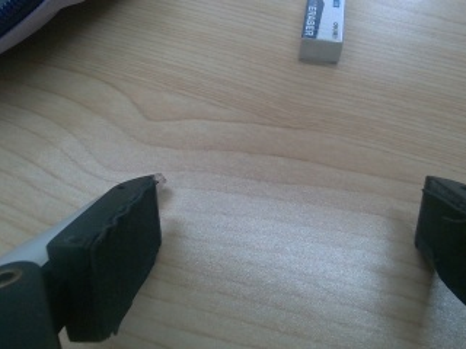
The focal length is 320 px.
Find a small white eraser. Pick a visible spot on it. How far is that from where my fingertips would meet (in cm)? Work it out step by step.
Where the fingertips would meet: pixel (285, 192), depth: about 11.2 cm
Small white eraser: pixel (324, 18), depth: about 13.7 cm
Ahead = object depth - fingertip depth = 13.7 - 11.2 = 2.5 cm
Right of the fingertips: about 1.9 cm
Down from the fingertips: about -7.4 cm
Straight-line distance = sqrt(ahead^2 + right^2 + down^2) = sqrt(2.5^2 + 1.9^2 + (-7.4)^2) = 8.0 cm
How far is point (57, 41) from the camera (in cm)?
14.7
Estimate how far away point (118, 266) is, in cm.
6.6
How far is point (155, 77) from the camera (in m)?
0.14
